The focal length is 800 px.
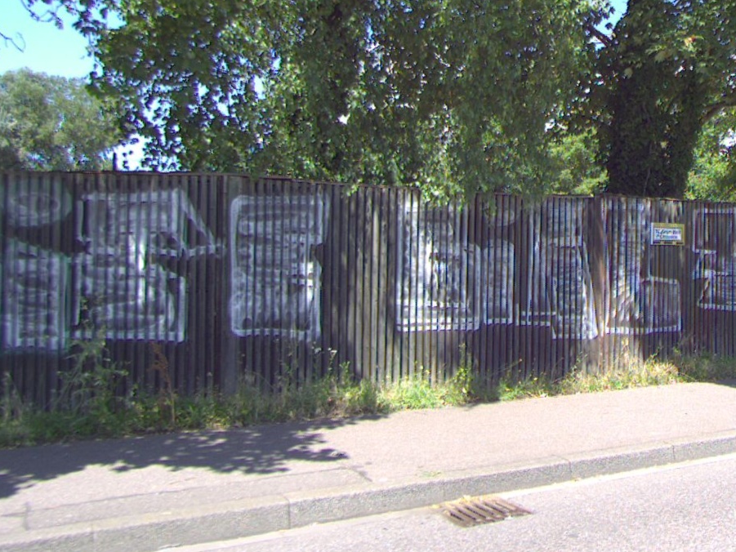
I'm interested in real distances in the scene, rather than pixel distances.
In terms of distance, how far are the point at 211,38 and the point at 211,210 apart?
1519 millimetres

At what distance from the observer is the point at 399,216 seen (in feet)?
25.9

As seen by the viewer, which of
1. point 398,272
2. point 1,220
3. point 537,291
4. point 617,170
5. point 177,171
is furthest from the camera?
point 617,170

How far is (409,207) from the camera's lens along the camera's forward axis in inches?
311

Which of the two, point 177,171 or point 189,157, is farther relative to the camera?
point 189,157

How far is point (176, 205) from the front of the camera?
7.13 meters

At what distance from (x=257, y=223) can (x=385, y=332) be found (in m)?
1.60

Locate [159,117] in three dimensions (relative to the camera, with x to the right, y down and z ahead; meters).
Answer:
(-2.01, -1.49, 8.20)

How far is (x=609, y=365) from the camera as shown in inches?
342

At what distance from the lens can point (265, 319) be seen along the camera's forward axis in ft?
24.5

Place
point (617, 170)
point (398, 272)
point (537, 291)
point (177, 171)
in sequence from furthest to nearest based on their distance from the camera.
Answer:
1. point (617, 170)
2. point (537, 291)
3. point (398, 272)
4. point (177, 171)

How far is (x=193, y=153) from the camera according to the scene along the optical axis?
803 centimetres

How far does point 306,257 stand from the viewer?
7532mm

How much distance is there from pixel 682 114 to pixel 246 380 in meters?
6.70

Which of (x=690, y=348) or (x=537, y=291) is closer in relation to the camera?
(x=537, y=291)

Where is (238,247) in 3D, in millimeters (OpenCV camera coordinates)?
(-1114, -249, 7313)

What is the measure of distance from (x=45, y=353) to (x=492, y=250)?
13.7ft

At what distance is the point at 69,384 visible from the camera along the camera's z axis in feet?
21.9

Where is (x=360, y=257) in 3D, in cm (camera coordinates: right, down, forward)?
(-6, -17, 773)

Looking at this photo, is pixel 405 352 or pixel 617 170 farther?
pixel 617 170

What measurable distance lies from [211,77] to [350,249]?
194 centimetres

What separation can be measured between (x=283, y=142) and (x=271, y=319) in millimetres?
1734

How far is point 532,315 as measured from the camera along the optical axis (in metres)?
8.49
